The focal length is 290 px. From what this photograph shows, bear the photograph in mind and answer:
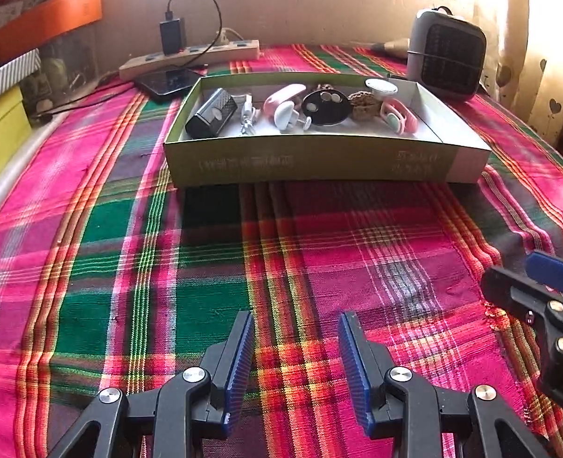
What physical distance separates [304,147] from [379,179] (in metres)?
0.062

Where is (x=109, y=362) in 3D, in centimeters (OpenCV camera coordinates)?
(-8.4, 6.2, 10.9)

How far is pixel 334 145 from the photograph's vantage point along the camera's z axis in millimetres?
171

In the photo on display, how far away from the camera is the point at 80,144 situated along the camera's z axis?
0.828ft

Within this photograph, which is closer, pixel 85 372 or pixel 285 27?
pixel 85 372

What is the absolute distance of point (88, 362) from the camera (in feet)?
0.352

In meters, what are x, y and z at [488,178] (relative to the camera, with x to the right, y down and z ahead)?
(0.186, -0.049, 0.209)

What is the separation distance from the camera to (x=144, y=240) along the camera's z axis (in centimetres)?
16.0

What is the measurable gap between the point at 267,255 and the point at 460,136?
0.205m

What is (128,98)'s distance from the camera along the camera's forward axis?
32.8cm

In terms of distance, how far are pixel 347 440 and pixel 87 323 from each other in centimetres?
13.8

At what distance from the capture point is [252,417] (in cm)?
9.7

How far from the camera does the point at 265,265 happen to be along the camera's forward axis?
5.84 inches

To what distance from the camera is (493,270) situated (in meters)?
0.111

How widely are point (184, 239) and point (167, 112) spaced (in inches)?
7.65

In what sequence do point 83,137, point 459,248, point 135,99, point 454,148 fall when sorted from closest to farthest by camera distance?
point 459,248 < point 454,148 < point 83,137 < point 135,99

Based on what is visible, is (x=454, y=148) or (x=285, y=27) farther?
(x=285, y=27)

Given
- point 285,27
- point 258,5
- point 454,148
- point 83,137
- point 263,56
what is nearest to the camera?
point 454,148

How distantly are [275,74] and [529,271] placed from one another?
278mm

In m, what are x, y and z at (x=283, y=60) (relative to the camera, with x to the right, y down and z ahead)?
(0.000, -0.285, 0.427)

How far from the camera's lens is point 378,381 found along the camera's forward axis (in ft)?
0.231

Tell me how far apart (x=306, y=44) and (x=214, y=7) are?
0.719 feet
